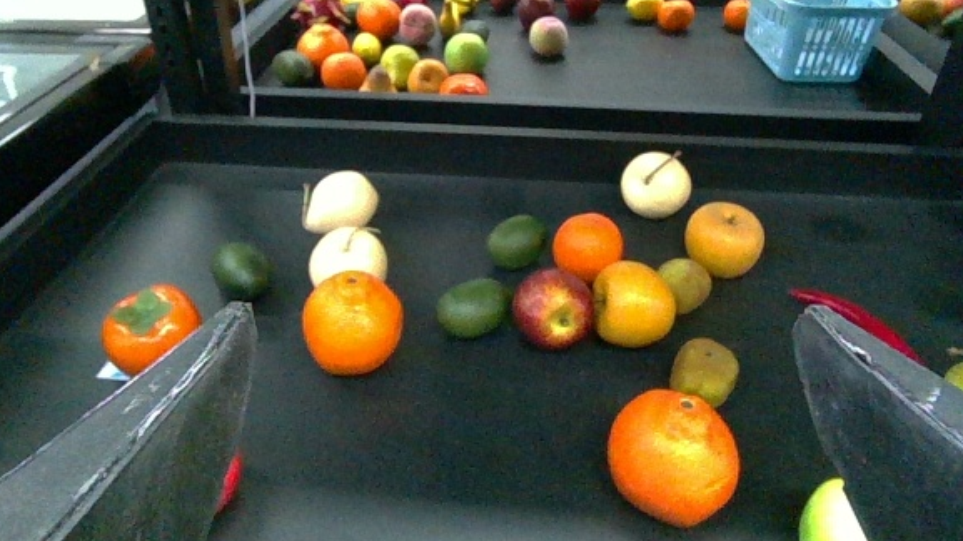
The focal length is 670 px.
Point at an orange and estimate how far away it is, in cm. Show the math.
Location: (675, 455)
Edge pixels: (628, 502), (718, 412)
Size in pixels = √((718 - 628)² + (502 - 412)²) = 127 px
Real size ≈ 9.5 cm
Depth = focal length · real size / size in pixels = 670 · 9.5 / 127 = 50.1 cm
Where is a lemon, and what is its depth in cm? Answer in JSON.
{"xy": [368, 45], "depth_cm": 130.7}
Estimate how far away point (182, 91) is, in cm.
97.0
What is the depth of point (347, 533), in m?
0.504
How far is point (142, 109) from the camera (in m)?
0.969
